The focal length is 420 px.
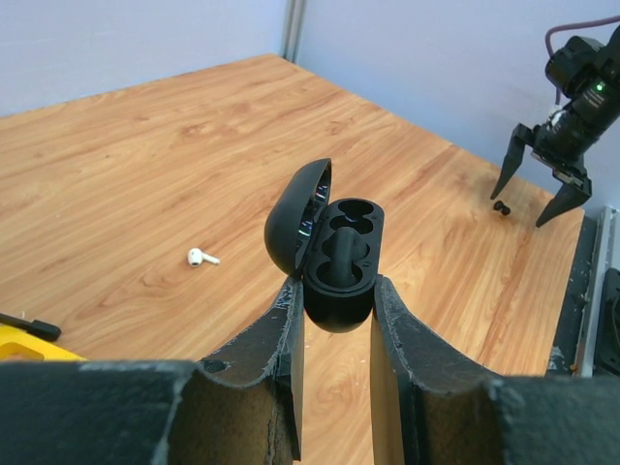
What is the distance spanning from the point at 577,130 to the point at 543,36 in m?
0.242

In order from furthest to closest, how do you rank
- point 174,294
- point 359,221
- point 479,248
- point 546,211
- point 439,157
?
1. point 439,157
2. point 546,211
3. point 479,248
4. point 174,294
5. point 359,221

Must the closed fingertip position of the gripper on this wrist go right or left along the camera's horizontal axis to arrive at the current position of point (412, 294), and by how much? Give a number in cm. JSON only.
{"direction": "right", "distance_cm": 10.4}

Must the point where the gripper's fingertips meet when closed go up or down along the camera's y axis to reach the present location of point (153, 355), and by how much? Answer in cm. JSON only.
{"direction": "down", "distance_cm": 8.3}

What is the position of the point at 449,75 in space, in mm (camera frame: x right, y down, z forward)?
(265, -300, 778)

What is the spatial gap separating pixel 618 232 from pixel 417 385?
0.778m

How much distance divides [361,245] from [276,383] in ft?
0.243

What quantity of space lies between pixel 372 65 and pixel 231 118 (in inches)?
13.97

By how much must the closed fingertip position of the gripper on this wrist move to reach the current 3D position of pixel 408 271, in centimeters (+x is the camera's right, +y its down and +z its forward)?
(10.6, 2.8, 34.0)

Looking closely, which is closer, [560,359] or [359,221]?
[359,221]

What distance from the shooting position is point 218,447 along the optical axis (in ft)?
0.159

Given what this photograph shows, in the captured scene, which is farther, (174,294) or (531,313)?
(531,313)

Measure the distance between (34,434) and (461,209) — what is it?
2.067 feet

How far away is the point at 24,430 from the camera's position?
3.3 centimetres

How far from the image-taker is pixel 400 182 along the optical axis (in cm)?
63.3

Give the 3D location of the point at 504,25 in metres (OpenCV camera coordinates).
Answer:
(0.333, -0.355, 0.690)

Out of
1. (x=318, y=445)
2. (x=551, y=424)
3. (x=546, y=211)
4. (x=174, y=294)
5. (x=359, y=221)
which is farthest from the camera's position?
(x=546, y=211)

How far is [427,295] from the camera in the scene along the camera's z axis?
0.466 meters

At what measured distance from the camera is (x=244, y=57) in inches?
33.97

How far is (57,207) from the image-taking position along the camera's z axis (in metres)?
0.462

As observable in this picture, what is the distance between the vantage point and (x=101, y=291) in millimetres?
395

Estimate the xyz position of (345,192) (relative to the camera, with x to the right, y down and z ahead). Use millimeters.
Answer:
(51, -56, 586)

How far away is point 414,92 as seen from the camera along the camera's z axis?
83.3 cm

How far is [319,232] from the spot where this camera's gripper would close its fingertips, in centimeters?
2.2

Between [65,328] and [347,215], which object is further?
[65,328]

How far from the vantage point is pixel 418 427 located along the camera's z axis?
58mm

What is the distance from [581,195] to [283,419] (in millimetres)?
599
